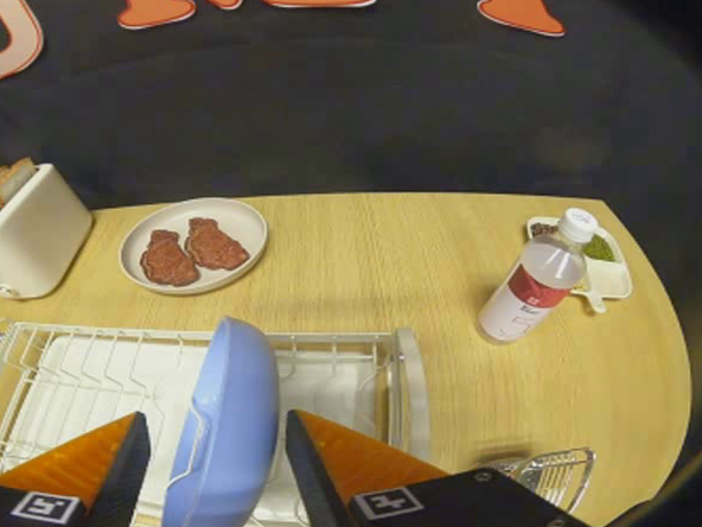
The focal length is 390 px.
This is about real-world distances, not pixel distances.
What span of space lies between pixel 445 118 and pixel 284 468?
1.645 feet

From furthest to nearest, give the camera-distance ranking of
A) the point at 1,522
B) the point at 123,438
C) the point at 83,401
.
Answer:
the point at 83,401, the point at 123,438, the point at 1,522

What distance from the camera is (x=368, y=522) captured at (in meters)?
0.07

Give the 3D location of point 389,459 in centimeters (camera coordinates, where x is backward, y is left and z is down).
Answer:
(-10.5, -1.7, 6.6)

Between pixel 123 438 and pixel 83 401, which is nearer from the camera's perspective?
pixel 123 438

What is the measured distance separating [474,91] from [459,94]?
24 millimetres

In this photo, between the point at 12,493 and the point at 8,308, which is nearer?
the point at 12,493

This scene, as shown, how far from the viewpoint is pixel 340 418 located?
0.31 meters

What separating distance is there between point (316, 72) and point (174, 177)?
29.1 centimetres

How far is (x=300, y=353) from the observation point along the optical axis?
35.5 cm

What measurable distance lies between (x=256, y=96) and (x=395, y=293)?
32.8 cm

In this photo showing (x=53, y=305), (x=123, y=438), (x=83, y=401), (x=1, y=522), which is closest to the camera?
(x=1, y=522)

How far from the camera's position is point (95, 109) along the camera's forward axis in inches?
17.05

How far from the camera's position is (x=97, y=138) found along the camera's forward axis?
1.549ft

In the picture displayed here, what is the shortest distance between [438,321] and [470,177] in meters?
0.28

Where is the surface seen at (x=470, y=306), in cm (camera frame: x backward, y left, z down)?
(-42.0, -13.6, 5.1)

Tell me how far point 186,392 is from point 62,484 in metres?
0.28

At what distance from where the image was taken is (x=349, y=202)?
0.54m

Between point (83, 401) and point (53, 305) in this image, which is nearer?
point (83, 401)

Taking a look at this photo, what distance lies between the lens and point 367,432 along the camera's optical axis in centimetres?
30.5

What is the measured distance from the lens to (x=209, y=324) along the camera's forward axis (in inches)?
15.17

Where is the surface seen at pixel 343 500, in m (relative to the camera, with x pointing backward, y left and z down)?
(-0.082, -0.004, 0.067)

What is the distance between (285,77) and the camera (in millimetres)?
438
